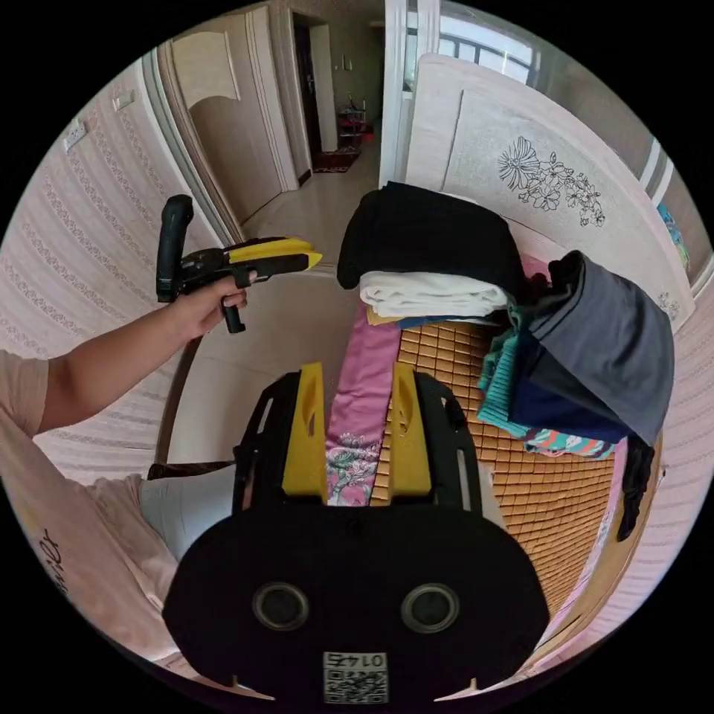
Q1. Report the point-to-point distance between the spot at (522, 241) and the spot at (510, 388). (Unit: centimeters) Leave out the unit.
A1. 49.8

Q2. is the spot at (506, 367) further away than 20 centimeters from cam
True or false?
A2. True.

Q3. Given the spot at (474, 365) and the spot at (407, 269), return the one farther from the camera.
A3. spot at (474, 365)

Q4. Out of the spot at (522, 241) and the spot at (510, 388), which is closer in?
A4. spot at (510, 388)

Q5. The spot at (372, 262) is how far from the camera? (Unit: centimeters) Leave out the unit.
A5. 26.7

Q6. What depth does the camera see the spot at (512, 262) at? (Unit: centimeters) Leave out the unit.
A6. 25.0

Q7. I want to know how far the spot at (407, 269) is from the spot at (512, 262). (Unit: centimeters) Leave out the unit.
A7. 18.0

